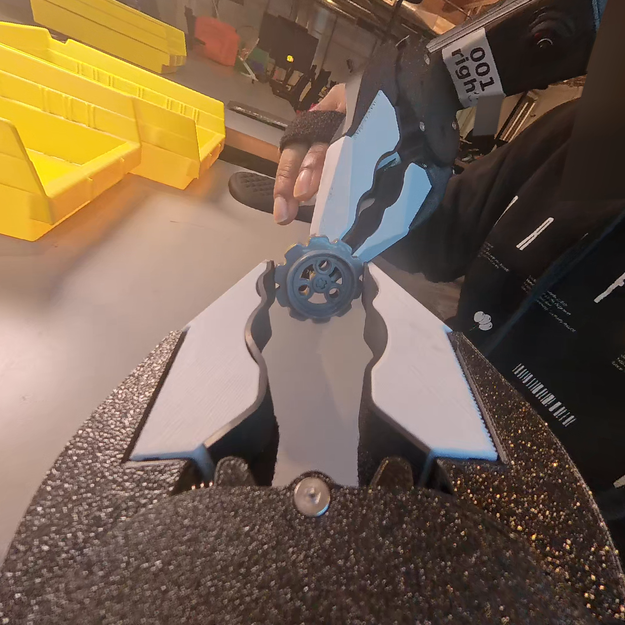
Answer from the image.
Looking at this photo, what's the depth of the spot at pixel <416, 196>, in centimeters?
18 cm
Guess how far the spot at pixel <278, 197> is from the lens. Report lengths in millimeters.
184 mm
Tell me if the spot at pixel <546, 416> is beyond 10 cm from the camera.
yes
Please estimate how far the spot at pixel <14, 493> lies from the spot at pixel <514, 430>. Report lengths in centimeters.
21 cm
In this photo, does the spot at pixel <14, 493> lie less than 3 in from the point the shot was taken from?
no
